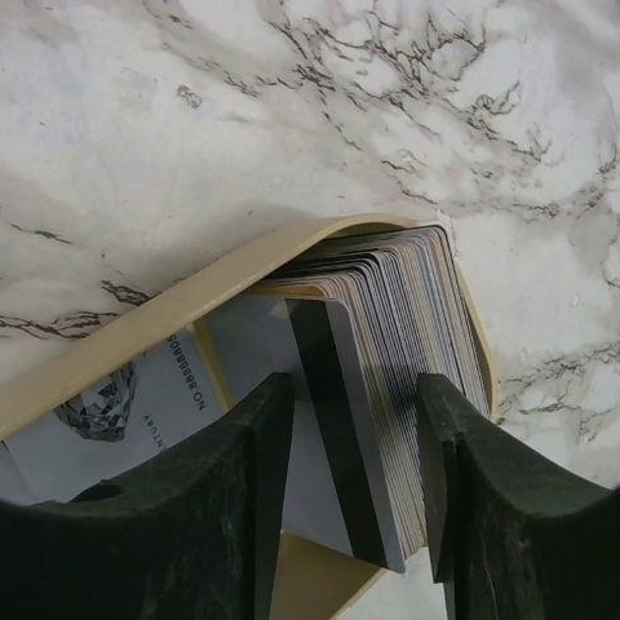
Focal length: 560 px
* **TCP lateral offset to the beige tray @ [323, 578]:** 1.2 cm to the left.
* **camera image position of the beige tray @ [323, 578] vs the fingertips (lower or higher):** Lower.
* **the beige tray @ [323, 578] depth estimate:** 17.1 cm.
